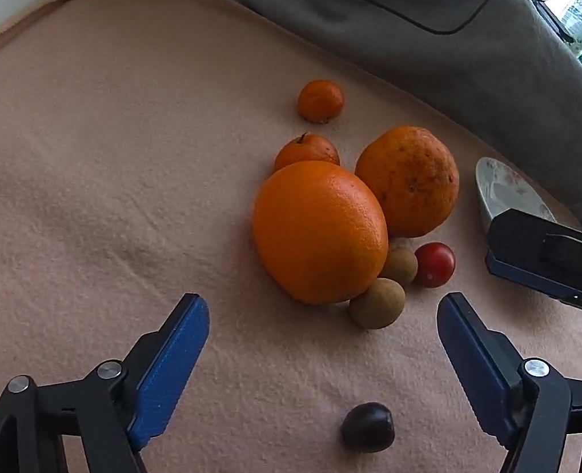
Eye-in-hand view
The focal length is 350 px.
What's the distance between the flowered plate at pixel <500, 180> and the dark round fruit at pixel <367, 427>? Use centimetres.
33.2 centimetres.

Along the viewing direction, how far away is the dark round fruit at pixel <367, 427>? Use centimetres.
13.8 centimetres.

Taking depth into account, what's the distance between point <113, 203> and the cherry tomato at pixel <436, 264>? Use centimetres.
19.4 centimetres.

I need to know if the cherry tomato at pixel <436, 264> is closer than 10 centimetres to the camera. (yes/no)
No.

